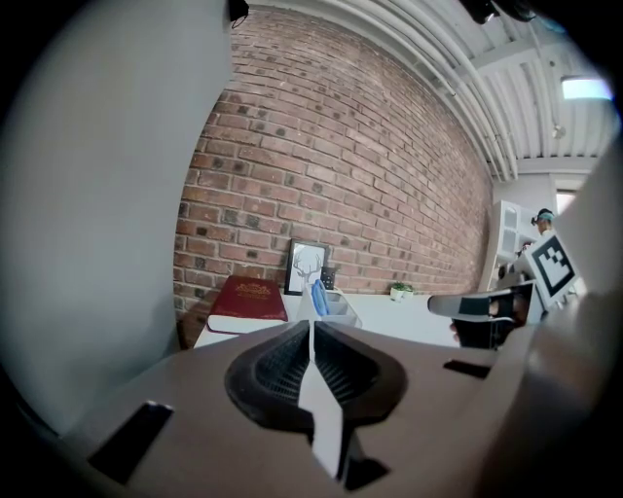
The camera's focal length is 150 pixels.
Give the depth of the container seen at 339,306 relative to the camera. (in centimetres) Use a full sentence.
The range from the camera to the container seen at 339,306 is 32.5 cm.
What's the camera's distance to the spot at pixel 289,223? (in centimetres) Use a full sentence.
By my estimate, the spot at pixel 289,223 is 53.3 cm from the camera.
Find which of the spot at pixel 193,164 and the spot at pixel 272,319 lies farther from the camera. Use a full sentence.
Of the spot at pixel 193,164 and the spot at pixel 272,319, the one farther from the camera is the spot at pixel 193,164.
